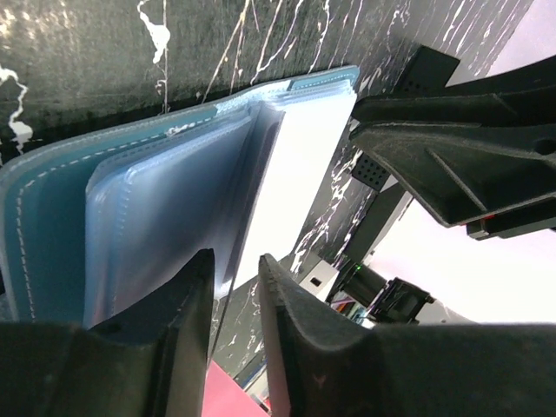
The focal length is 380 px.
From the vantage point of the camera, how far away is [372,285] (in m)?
0.649

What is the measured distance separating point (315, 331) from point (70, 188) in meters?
0.057

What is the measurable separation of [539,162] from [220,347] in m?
0.230

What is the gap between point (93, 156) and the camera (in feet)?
0.245

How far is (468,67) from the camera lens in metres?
0.454

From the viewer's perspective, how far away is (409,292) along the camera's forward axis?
0.617 metres

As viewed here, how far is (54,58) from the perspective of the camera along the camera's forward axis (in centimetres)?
6.4

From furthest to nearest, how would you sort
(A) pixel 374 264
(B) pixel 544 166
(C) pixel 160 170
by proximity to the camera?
1. (A) pixel 374 264
2. (B) pixel 544 166
3. (C) pixel 160 170

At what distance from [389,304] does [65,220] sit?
1.997 feet

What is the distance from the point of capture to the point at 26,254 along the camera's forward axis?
73mm

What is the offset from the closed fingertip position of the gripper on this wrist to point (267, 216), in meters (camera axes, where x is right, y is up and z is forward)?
(0.013, 0.016, 0.011)

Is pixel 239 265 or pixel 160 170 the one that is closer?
pixel 160 170

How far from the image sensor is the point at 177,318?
0.253ft

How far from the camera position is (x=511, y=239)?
0.771 m

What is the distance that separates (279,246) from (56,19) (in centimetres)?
15.1

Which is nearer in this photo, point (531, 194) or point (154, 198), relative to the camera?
point (154, 198)

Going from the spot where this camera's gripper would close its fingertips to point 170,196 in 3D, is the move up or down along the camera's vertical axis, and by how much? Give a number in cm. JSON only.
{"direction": "up", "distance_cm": 2.2}

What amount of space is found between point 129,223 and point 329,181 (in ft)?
0.616

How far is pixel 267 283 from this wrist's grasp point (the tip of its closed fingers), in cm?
4.5

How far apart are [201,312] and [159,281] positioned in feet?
0.095

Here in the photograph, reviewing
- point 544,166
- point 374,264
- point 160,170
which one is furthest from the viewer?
point 374,264

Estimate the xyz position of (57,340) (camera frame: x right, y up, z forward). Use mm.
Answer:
(-19, -11, 31)

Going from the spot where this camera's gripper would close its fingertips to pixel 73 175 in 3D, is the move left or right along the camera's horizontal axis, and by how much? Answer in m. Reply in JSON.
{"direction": "left", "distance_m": 0.023}

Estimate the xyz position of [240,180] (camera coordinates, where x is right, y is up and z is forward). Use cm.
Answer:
(-1.4, 1.0, 13.2)

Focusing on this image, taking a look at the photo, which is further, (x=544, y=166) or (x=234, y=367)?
(x=234, y=367)

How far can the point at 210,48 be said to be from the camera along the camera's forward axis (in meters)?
0.096

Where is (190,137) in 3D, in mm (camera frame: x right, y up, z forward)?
(-23, 18, 95)
